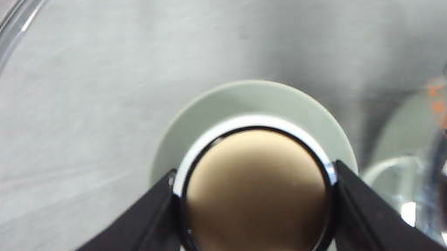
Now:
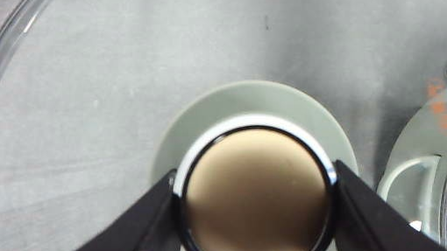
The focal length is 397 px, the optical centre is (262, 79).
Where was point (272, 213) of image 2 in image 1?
moved
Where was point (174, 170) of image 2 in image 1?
on the gripper
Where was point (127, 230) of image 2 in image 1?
on the gripper
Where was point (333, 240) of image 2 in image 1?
on the gripper
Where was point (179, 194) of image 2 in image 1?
on the gripper
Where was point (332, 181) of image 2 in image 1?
on the gripper
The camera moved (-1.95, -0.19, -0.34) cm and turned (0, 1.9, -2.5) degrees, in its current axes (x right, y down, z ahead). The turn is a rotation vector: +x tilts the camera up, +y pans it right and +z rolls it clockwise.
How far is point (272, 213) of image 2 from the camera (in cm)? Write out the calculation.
In image 1: it moved, so can't triangulate
Depth ≈ 10.5 cm
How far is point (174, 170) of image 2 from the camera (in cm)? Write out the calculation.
In image 1: it moves with the camera, so can't triangulate
Depth ≈ 11.9 cm
